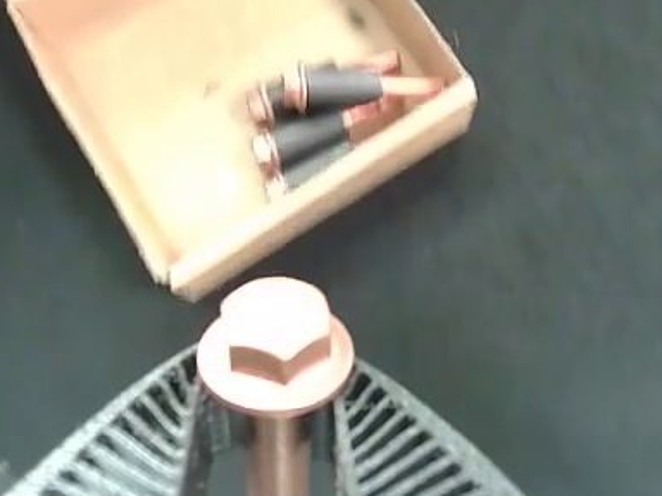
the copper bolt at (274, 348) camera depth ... 10.8 cm
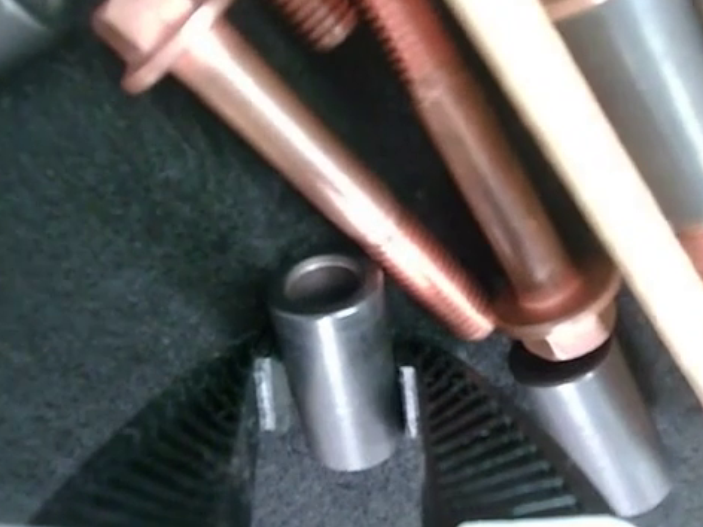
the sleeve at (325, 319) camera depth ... 10.9 cm
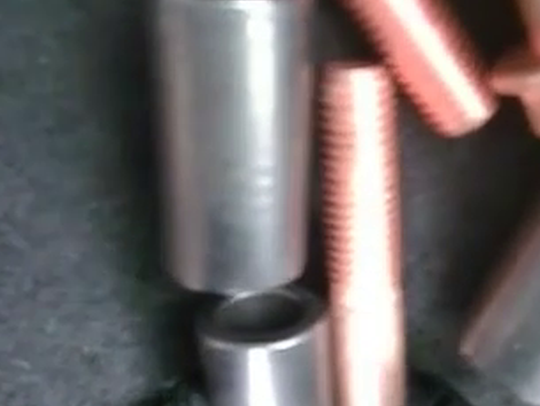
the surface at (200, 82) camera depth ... 8.8 cm
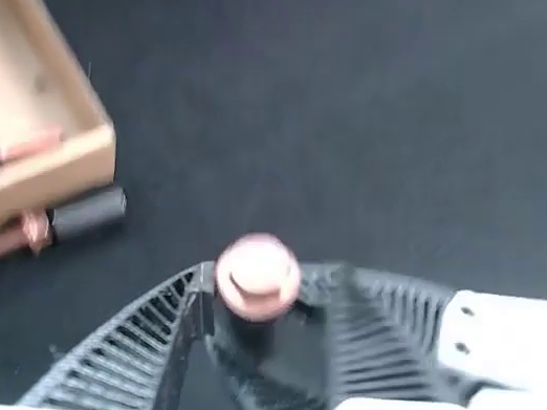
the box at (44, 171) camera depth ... 20.2 cm
